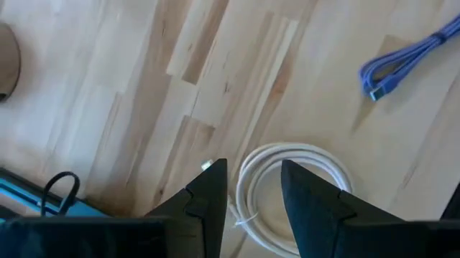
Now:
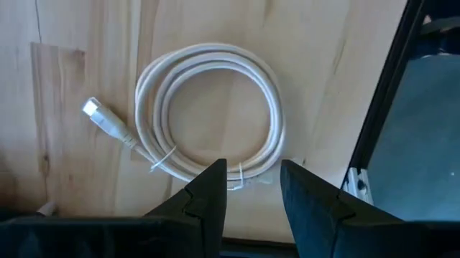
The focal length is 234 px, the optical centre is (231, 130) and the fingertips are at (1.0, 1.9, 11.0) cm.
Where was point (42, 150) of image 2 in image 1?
[161, 186]
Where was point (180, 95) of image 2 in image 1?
[272, 175]
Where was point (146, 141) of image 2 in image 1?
[239, 203]
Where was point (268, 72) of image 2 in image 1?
[346, 173]
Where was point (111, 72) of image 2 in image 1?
[228, 146]
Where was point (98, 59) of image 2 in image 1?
[222, 135]
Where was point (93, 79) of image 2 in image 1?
[214, 147]
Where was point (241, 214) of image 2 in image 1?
out of view
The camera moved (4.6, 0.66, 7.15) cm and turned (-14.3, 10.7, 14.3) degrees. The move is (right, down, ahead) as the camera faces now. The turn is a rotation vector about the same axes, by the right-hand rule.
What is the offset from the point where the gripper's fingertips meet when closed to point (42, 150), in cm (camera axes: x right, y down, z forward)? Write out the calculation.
Same point in image 1: (161, 186)
Lens distortion: small
Without the rotation = (161, 186) rotated by (14.3, -10.7, -14.3) degrees = (124, 150)
Shift in x = 124 − 42 = 82 px
Pixels from centre = 124 − 231 = -107 px
Depth = (focal length × move right − pixels from centre × move ahead) / shift = (234 × 4.6 − (-107) × 7.15) / 82 = (1076.4 − (-765.05)) / 82 = 1841.45 / 82 = 22.5 cm
Right of the camera ≈ -18.4 cm
Down from the camera ≈ 1.9 cm
Offset = (right, down, depth) − fingertips = (-18.4, 1.9, 22.5) − (1.0, 1.9, 11.0) = (-19.4, 0.0, 11.5) cm
Between the fingers? no
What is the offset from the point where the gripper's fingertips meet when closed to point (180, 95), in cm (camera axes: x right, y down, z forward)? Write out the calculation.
Same point in image 1: (272, 175)
Lens distortion: small
Without the rotation = (272, 175) rotated by (14.3, -10.7, -14.3) degrees = (230, 110)
Shift in x = 230 − 180 = 50 px
Pixels from centre = 230 − 231 = -1 px
Depth = (focal length × move right − pixels from centre × move ahead) / shift = (234 × 4.6 − (-1) × 7.15) / 50 = (1076.4 − (-7.15)) / 50 = 1083.55 / 50 = 21.7 cm
Right of the camera = (x − centre x) × depth / focal length = (180 − 231) × 21.7 / 234 = -4.7 cm
Down from the camera = (y − centre y) × depth / focal length = (95 − 130) × 21.7 / 234 = -3.2 cm
Offset = (right, down, depth) − fingertips = (-4.7, -3.2, 21.7) − (1.0, 1.9, 11.0) = (-5.7, -5.1, 10.7) cm
Between the fingers? no
